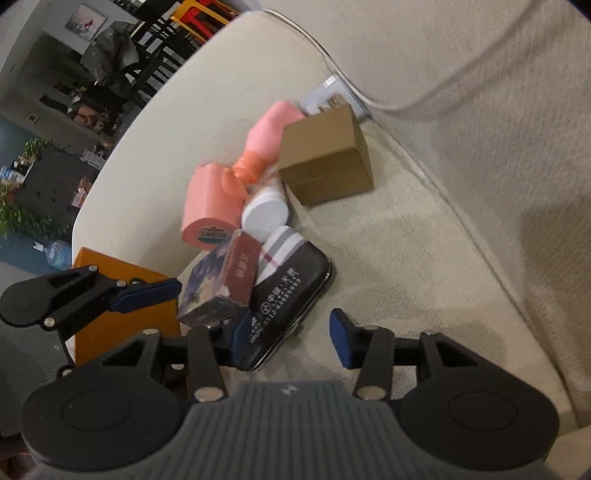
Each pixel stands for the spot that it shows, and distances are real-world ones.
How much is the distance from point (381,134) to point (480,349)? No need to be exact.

17 cm

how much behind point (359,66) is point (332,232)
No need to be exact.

5 cm

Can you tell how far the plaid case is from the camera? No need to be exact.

18 cm

